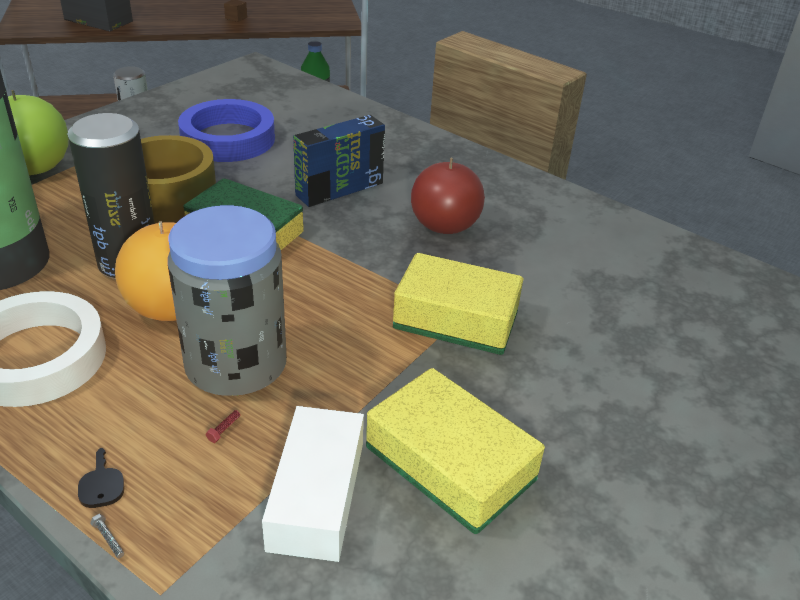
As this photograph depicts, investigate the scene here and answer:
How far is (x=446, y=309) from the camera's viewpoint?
638 millimetres

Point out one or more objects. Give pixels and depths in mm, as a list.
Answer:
- jar (228,299): 538 mm

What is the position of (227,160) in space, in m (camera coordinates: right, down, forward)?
(-0.183, -0.148, 0.867)

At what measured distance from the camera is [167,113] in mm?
949

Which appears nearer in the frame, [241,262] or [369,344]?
[241,262]

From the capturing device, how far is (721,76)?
2.823 m

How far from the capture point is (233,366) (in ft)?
1.886

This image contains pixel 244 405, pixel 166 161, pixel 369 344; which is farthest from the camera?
pixel 166 161

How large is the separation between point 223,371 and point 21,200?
0.240 m

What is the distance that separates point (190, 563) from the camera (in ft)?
1.610

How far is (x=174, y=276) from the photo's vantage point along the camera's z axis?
541 millimetres

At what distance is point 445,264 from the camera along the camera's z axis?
0.677m

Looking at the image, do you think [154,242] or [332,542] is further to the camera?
[154,242]

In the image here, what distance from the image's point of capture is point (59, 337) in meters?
0.641

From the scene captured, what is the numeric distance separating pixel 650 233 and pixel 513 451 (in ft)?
1.188

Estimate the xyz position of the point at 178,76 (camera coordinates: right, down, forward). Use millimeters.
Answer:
(-708, -714, 2608)

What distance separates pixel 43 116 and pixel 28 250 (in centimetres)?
17.6

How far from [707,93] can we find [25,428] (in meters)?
2.609
